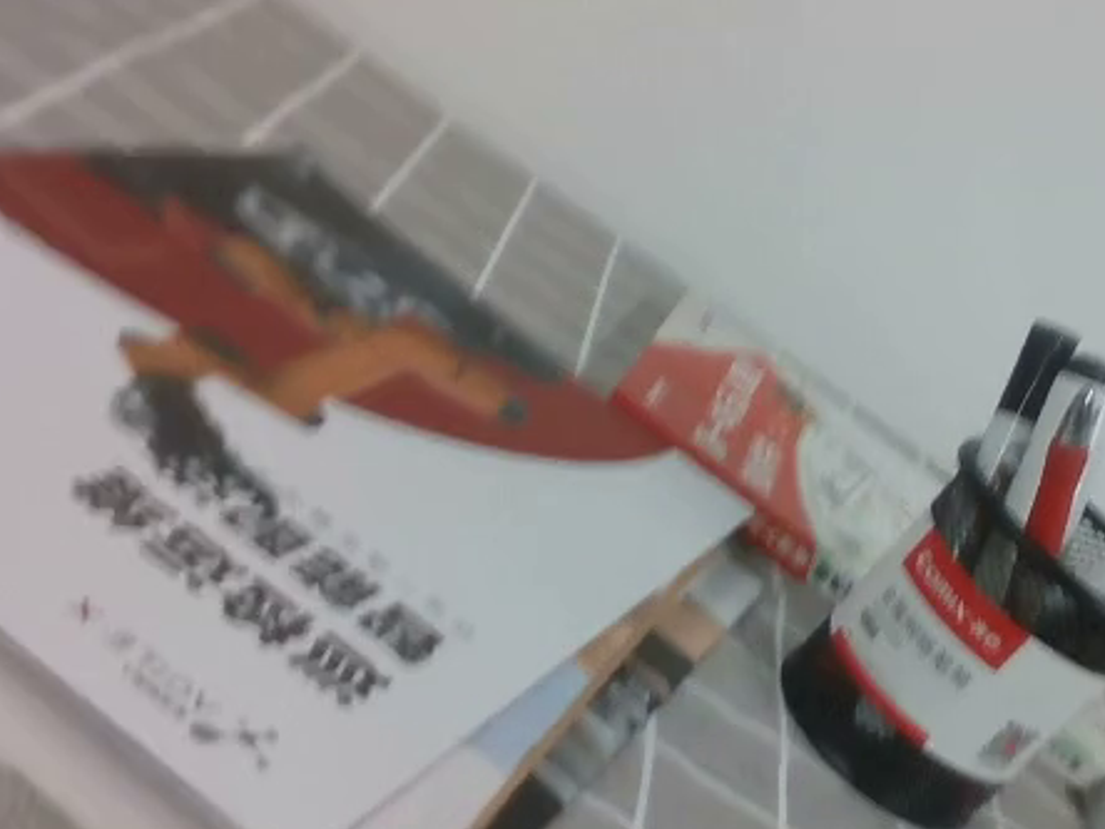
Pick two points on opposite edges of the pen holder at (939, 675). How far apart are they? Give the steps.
True size ≈ 12.0 cm
Edge pixels: (839, 772), (1098, 513)
Size in the image = √((1098 - 839)² + (772 - 513)²) = 366 px
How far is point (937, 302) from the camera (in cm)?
76.1
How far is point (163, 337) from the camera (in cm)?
38.0
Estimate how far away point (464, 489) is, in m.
0.41
